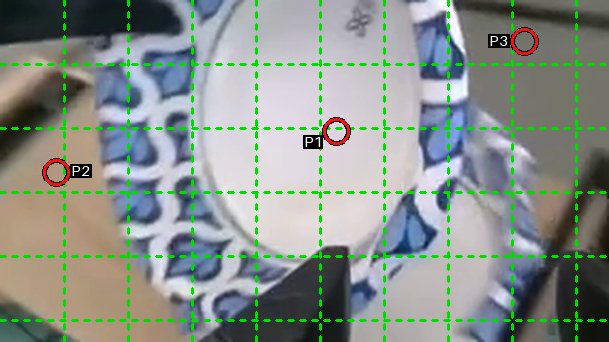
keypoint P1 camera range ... 303mm.
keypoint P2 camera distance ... 513mm.
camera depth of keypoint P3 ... 1836mm.
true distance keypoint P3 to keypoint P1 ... 1677mm.
